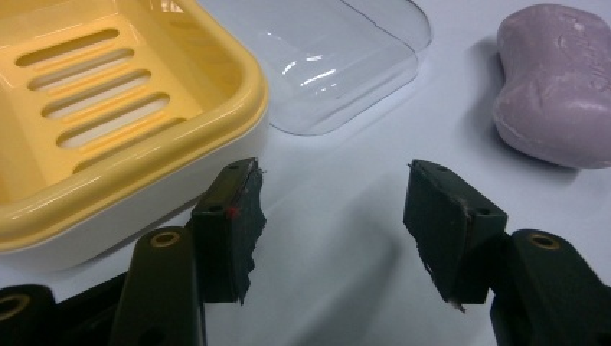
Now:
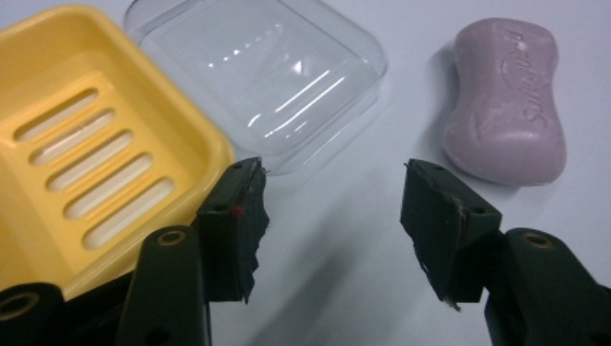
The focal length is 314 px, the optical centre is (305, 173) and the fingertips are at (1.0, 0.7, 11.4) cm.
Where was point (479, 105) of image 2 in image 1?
[538, 74]
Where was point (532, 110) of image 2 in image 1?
[599, 81]
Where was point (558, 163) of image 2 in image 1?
out of view
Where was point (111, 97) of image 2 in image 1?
[131, 38]
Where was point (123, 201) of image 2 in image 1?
[128, 137]
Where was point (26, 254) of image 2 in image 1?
[4, 178]
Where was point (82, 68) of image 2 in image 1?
[104, 8]
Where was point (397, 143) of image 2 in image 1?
[437, 119]
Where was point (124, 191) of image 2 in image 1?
[131, 127]
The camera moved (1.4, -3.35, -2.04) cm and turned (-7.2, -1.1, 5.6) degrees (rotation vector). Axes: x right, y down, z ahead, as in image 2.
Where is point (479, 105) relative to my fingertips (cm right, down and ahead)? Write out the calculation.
Same point in image 1: (538, 74)
Lens distortion: small
Corrected for the turn = (538, 74) rotated by (7.2, 1.1, -5.6) degrees = (547, 2)
Disparity in y = 2 - 105 = -103 px
Pixels from centre = 2 - 173 = -171 px
Depth = (focal length × move down - pixels from centre × move ahead) / disparity = (314 × (-3.35) - (-171) × (-2.04)) / (-103) = (-1051.9 - 348.84) / (-103) = -1400.74 / (-103) = 13.6 cm
Right of the camera = (x - centre x) × depth / focal length = (479 - 305) × 13.6 / 314 = 7.5 cm
Down from the camera = (y - centre y) × depth / focal length = (105 - 173) × 13.6 / 314 = -2.9 cm
From the fingertips = (right, down, depth) - fingertips = (7.5, -2.9, 13.6) - (1.0, 0.7, 11.4) = (6.5, -3.6, 2.2) cm
Would the fingertips close on that exact spot? no
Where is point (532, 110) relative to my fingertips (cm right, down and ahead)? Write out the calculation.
Same point in image 1: (599, 81)
Lens distortion: small
Corrected for the turn = (599, 81) rotated by (7.2, 1.1, -5.6) degrees = (614, 3)
Disparity in y = 3 - 110 = -107 px
Pixels from centre = 3 - 173 = -170 px
Depth = (focal length × move down - pixels from centre × move ahead) / disparity = (314 × (-3.35) - (-170) × (-2.04)) / (-107) = (-1051.9 - 346.8) / (-107) = -1398.7 / (-107) = 13.1 cm
Right of the camera = (x - centre x) × depth / focal length = (532 - 305) × 13.1 / 314 = 9.5 cm
Down from the camera = (y - centre y) × depth / focal length = (110 - 173) × 13.1 / 314 = -2.6 cm
From the fingertips = (right, down, depth) - fingertips = (9.5, -2.6, 13.1) - (1.0, 0.7, 11.4) = (8.5, -3.3, 1.7) cm
Would the fingertips close on that exact spot? no
